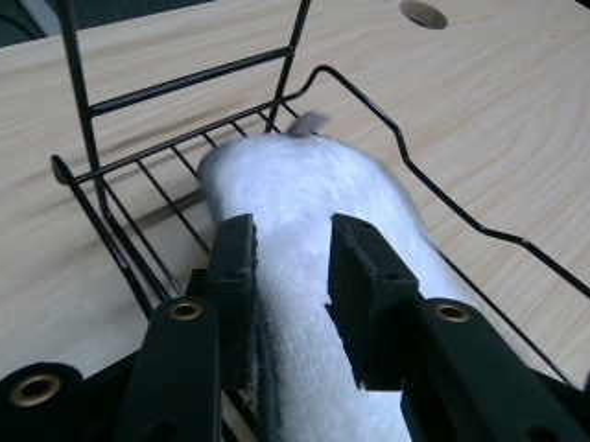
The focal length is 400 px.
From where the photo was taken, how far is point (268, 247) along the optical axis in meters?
0.132

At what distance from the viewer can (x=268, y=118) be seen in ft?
0.760

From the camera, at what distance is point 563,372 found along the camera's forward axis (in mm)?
213

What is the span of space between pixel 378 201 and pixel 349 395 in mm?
85

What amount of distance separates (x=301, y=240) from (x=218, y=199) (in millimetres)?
40

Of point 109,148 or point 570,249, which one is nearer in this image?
point 109,148

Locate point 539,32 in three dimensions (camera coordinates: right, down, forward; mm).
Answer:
(253, -197, 440)

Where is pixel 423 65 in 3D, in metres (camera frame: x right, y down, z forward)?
(0.105, -0.130, 0.343)

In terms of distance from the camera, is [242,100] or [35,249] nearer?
[35,249]

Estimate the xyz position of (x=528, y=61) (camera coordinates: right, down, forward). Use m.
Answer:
(0.219, -0.151, 0.397)

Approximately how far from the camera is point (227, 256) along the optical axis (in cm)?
8.2

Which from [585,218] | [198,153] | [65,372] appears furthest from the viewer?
[585,218]

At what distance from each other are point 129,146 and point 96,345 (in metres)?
0.110

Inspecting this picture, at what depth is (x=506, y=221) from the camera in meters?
0.264

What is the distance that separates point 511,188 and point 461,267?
0.089 metres

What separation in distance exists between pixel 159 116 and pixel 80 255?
0.099 metres

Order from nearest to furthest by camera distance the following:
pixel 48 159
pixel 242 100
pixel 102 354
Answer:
pixel 102 354
pixel 48 159
pixel 242 100

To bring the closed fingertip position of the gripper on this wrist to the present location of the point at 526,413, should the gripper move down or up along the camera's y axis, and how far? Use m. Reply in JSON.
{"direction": "down", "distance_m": 0.017}

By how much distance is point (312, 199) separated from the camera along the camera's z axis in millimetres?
152

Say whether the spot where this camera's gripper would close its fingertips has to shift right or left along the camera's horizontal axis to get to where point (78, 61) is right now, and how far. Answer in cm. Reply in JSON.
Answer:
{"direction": "left", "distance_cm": 6.8}

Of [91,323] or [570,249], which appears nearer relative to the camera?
[91,323]

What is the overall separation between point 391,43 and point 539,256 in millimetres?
212

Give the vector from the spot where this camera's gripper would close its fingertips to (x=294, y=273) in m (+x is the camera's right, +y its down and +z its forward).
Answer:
(0.000, 0.009, 0.010)

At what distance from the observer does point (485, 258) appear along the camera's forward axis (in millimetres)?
242

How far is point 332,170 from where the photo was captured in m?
0.163

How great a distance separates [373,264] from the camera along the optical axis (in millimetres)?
80

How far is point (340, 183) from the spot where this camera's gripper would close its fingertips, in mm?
56
